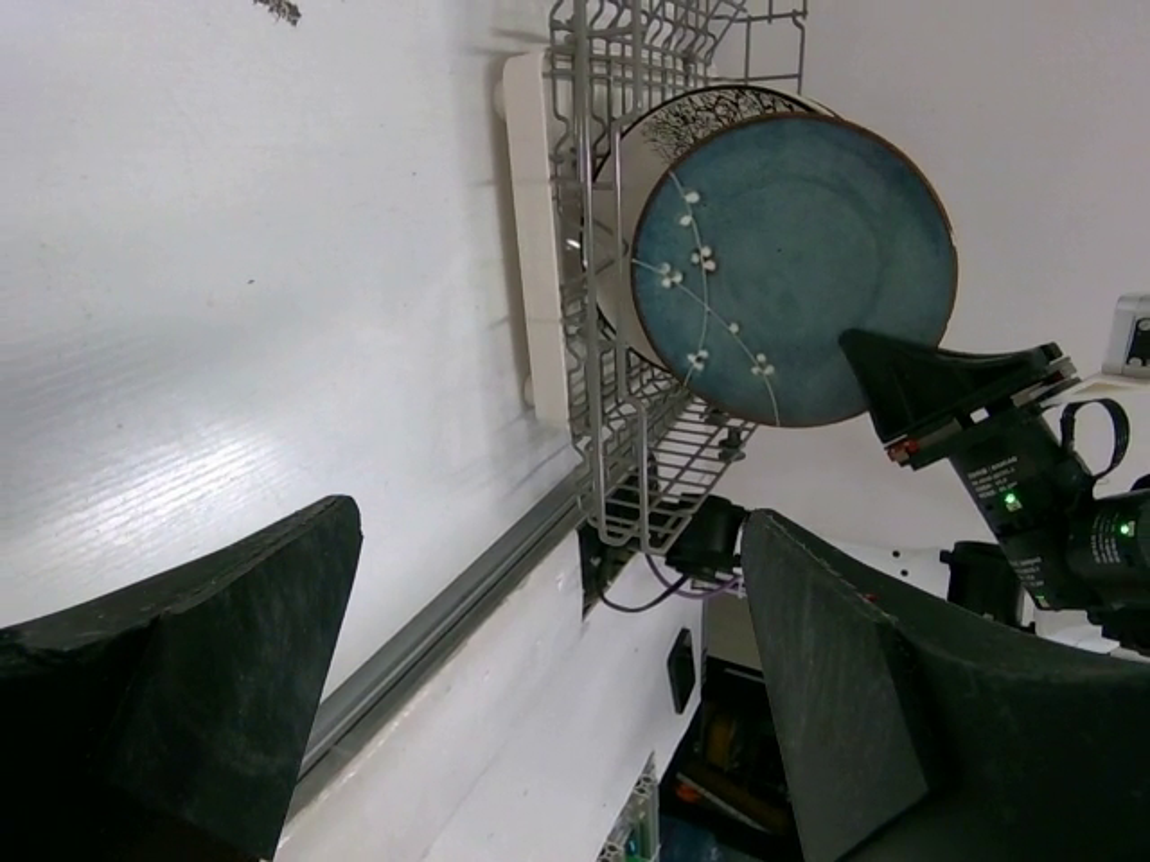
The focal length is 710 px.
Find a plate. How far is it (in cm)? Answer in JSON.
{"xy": [793, 232], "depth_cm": 46.1}
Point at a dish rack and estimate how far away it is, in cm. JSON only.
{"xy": [584, 394], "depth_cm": 59.3}
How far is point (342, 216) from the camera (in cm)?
40.1
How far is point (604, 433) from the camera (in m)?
0.664
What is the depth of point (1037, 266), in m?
0.761
